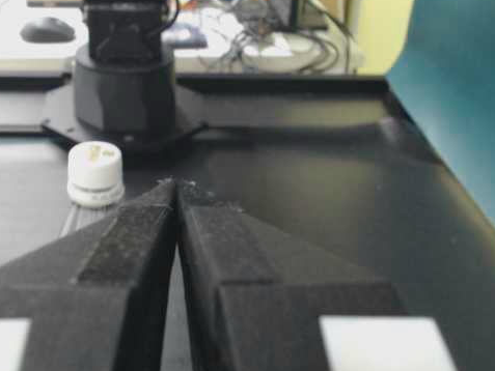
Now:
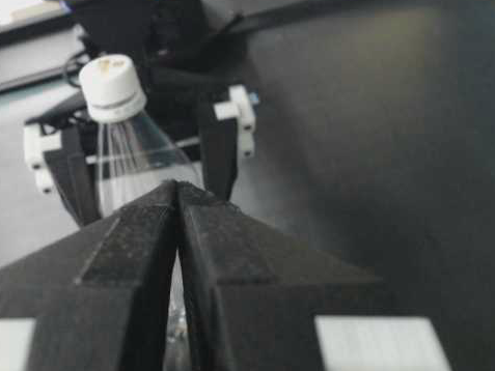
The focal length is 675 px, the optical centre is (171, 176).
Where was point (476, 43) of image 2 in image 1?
[412, 207]
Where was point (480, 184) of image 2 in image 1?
hidden
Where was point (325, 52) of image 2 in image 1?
[277, 179]
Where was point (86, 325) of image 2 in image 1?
on the gripper
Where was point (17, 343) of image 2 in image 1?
on the gripper
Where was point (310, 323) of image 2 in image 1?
on the gripper
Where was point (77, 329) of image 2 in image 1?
on the gripper
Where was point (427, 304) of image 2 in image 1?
out of view
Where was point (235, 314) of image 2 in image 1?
on the gripper
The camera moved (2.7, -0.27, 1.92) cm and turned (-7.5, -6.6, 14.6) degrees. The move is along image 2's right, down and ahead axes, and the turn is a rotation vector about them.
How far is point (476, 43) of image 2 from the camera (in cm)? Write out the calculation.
Match in image 1: (412, 207)
Lens distortion: small
Without the rotation = (412, 207) rotated by (7.5, 6.6, -14.6) degrees = (494, 43)
Disparity in x = 494 - 476 = 18 px
Pixels from centre = 494 - 171 = 323 px
Depth = (focal length × move right - pixels from centre × move ahead) / disparity = (675 × 2.7 - 323 × 1.92) / 18 = (1822.5 - 620.16) / 18 = 1202.34 / 18 = 66.8 cm
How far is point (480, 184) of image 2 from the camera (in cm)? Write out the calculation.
Match in image 1: hidden, so can't triangulate
Depth ≈ 50.0 cm
